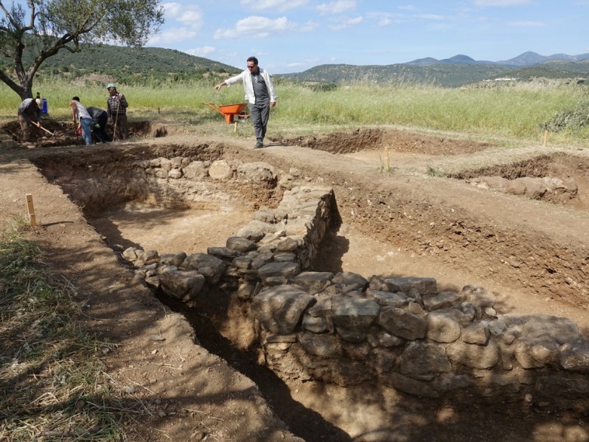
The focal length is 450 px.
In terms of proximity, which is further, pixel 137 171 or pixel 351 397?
pixel 137 171

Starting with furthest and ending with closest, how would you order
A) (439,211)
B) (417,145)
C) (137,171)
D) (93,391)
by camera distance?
(417,145)
(137,171)
(439,211)
(93,391)

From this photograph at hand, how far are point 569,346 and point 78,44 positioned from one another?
13562 millimetres

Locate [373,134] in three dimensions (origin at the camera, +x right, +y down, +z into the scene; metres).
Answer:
(2.08, -2.28, 11.84)

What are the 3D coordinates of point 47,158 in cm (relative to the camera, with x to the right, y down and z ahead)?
(-430, -109, 782)

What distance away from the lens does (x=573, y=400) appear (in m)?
3.23

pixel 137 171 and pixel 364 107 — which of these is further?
pixel 364 107

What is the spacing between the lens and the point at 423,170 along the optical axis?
7.34m

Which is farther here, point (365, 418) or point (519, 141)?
point (519, 141)

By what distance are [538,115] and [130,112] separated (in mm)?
11727

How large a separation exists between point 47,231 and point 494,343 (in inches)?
165

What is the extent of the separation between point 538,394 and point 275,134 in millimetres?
8009

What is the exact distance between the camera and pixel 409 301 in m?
3.51

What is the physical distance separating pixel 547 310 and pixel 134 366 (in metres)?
4.37

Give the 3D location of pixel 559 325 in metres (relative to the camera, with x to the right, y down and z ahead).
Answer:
(1.99, 0.78, 3.39)

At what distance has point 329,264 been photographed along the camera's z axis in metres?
6.19

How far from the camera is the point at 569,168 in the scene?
8.58m

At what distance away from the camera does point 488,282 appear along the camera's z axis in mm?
5512

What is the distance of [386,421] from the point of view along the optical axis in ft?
11.6

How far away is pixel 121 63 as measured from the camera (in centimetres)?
4388

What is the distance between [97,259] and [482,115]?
10914 millimetres

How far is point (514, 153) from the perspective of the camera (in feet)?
28.5

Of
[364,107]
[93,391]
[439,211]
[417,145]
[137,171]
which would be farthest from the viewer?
[364,107]
